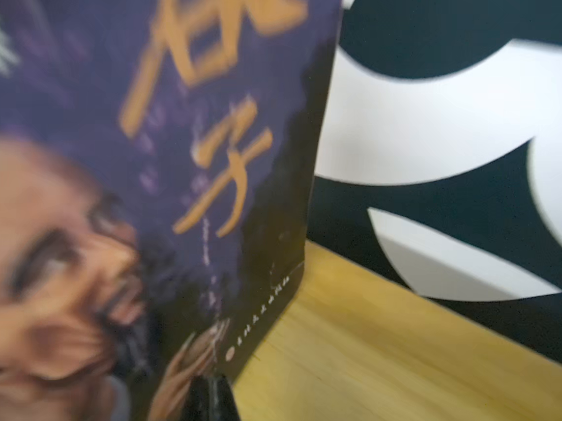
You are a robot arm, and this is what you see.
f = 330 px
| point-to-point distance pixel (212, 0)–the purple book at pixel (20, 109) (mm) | 44 |
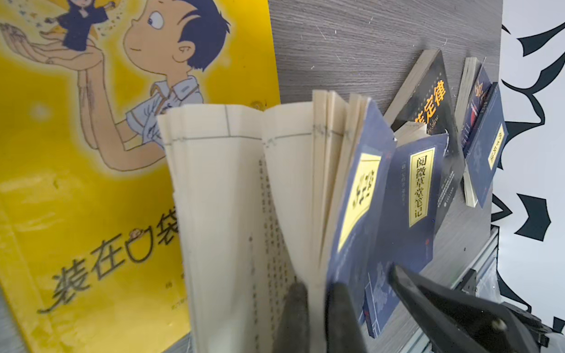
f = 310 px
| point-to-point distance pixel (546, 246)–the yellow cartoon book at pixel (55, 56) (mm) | 933 |
